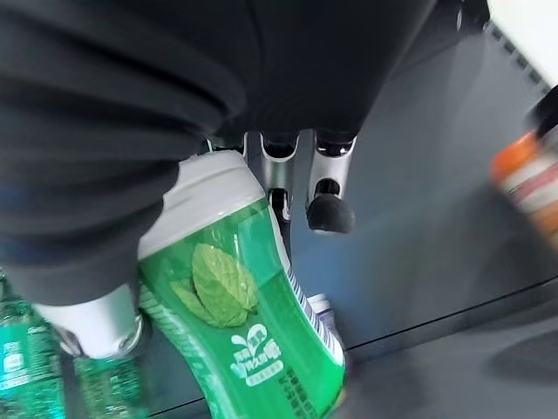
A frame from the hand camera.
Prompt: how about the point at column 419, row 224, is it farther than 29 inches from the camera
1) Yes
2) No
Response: 2

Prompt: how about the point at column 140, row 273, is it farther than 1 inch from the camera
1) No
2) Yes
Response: 2

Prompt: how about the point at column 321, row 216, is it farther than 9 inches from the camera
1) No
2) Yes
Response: 1

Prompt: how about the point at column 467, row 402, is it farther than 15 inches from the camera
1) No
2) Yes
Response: 1

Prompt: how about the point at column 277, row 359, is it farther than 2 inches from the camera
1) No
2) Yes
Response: 2

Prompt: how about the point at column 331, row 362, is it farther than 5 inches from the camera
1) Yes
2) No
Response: 2

